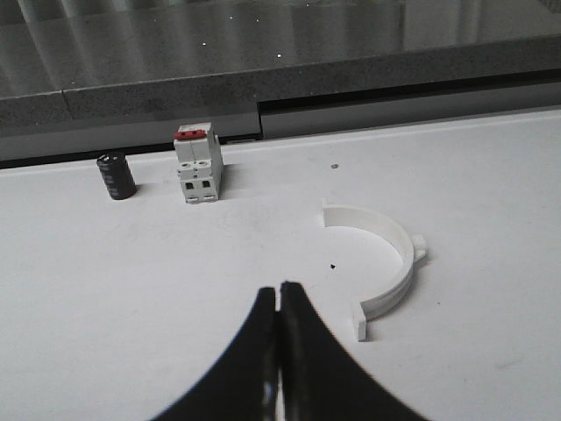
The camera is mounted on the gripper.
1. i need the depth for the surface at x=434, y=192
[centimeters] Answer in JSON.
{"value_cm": 43.2}
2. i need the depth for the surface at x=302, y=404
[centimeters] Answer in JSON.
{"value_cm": 6.6}
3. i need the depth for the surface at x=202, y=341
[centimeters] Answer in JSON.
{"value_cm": 30.9}
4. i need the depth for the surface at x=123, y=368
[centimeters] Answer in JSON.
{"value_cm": 29.8}
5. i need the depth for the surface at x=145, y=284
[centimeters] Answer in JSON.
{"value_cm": 36.7}
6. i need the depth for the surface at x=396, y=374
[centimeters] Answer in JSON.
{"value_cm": 27.1}
